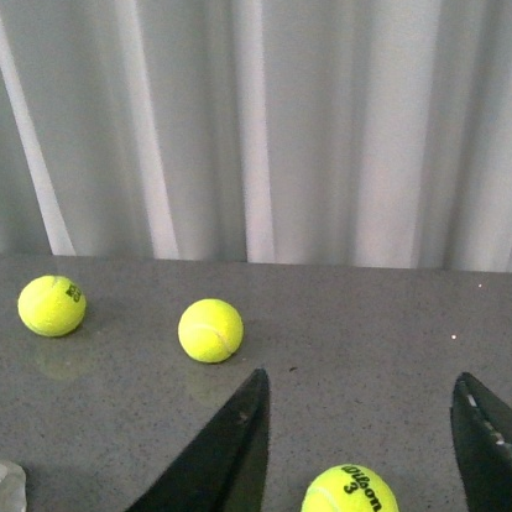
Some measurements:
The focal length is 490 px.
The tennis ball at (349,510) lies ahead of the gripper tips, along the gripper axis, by 12.3 cm.
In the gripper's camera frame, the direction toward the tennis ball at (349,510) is down.
